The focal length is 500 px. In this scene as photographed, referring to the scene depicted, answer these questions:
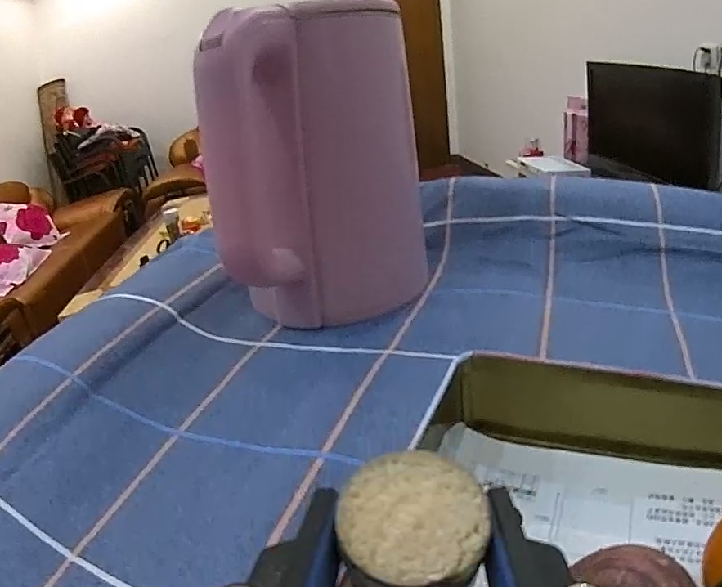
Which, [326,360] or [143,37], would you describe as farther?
[143,37]

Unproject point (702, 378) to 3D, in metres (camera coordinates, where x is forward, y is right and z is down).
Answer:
(0.232, 0.192, 0.042)

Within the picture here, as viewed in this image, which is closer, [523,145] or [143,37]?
[523,145]

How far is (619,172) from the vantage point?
1.787m

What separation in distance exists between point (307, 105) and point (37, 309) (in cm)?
205.5

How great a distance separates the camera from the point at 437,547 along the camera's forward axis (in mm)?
89

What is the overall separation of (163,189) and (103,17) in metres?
1.940

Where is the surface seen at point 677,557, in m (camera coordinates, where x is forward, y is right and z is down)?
(0.138, 0.117, 0.094)

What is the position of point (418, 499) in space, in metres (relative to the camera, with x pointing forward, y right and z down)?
(0.098, 0.012, 0.043)

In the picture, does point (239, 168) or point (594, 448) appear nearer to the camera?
point (594, 448)

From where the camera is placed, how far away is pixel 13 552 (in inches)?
6.58

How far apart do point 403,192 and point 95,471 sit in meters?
0.257

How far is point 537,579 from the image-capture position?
0.073 m

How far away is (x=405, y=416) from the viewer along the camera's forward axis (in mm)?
236

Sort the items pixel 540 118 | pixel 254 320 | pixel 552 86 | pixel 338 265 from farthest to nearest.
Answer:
pixel 540 118, pixel 552 86, pixel 254 320, pixel 338 265

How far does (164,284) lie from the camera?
1.233 feet

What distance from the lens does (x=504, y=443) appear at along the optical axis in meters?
0.209

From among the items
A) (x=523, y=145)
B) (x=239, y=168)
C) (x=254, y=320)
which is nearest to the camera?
(x=239, y=168)

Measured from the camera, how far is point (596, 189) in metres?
0.384

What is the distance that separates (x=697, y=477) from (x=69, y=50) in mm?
4792

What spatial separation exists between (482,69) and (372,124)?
143.21 inches

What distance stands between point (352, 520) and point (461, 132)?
4432 millimetres

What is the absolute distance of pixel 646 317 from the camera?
29.6 cm
